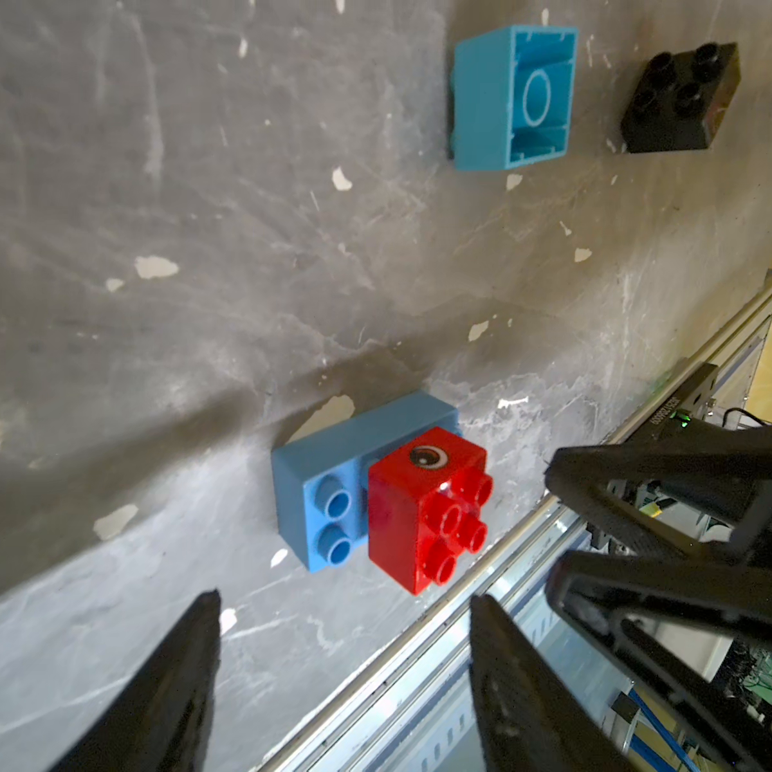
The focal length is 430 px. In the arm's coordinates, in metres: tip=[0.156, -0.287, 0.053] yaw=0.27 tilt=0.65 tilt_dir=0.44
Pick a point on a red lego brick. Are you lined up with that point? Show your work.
Red lego brick: at (430, 507)
Spot straight below the gripper: (245, 505)
Offset right in the picture ≈ 0.033 m
Offset up in the picture ≈ 0.011 m
Picture right, in the arm's axes = (cos(yaw), sin(yaw)) = (cos(0.27), sin(0.27)) = (0.964, 0.267)
Picture up, in the arm's axes = (-sin(yaw), cos(yaw)) = (-0.267, 0.964)
Move = offset right × picture right + offset up × picture up = 0.033 × (0.964, 0.267) + 0.011 × (-0.267, 0.964) = (0.029, 0.019) m
New position = tip + move = (0.156, -0.287) + (0.029, 0.019) = (0.185, -0.268) m
Distance to move = √(0.029² + 0.019²) = 0.035 m
Lined up (within 0.02 m)? 0.035 ≥ 0.02, so no
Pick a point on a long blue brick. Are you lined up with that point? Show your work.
Long blue brick: at (320, 480)
Spot straight below the gripper: (245, 505)
Offset right in the picture ≈ 0.015 m
Offset up in the picture ≈ 0.012 m
Picture right, in the arm's axes = (cos(yaw), sin(yaw)) = (cos(0.27), sin(0.27)) = (0.964, 0.267)
Picture up, in the arm's axes = (-sin(yaw), cos(yaw)) = (-0.267, 0.964)
Move = offset right × picture right + offset up × picture up = 0.015 × (0.964, 0.267) + 0.012 × (-0.267, 0.964) = (0.011, 0.016) m
New position = tip + move = (0.156, -0.287) + (0.011, 0.016) = (0.167, -0.271) m
Distance to move = √(0.011² + 0.016²) = 0.019 m
Lined up (within 0.02 m)? 0.019 < 0.02, so yes
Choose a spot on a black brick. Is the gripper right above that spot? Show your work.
Black brick: at (680, 97)
Spot straight below the gripper: (245, 505)
Offset right in the picture ≈ 0.199 m
Offset up in the picture ≈ 0.118 m
Picture right, in the arm's axes = (cos(yaw), sin(yaw)) = (cos(0.27), sin(0.27)) = (0.964, 0.267)
Picture up, in the arm's axes = (-sin(yaw), cos(yaw)) = (-0.267, 0.964)
Move = offset right × picture right + offset up × picture up = 0.199 × (0.964, 0.267) + 0.118 × (-0.267, 0.964) = (0.160, 0.167) m
New position = tip + move = (0.156, -0.287) + (0.160, 0.167) = (0.316, -0.120) m
Distance to move = √(0.160² + 0.167²) = 0.231 m
Lined up (within 0.02 m)? 0.231 ≥ 0.02, so no
